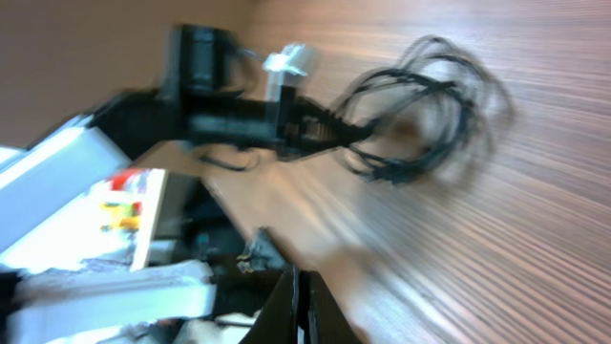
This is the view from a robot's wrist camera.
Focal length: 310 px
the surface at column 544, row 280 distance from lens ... 10 inches
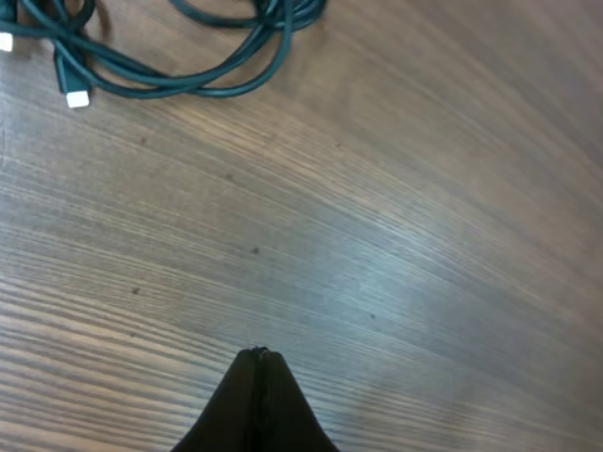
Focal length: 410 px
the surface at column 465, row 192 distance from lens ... 14 inches
